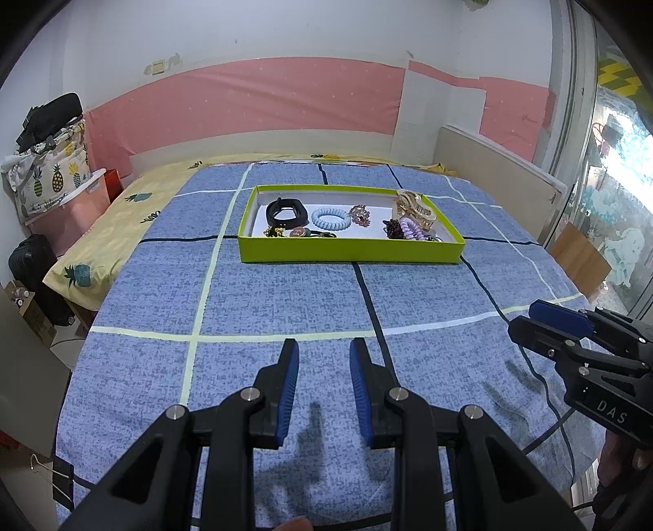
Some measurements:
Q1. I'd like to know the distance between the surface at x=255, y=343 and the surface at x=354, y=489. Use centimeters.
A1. around 13.5 cm

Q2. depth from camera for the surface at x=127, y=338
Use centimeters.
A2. around 17.9 cm

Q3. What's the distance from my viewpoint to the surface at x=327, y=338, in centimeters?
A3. around 20.6 cm

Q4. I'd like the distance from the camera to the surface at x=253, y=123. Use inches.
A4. around 47.2 in

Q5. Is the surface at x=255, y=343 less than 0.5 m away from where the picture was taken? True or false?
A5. true

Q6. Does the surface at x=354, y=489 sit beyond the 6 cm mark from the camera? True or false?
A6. true

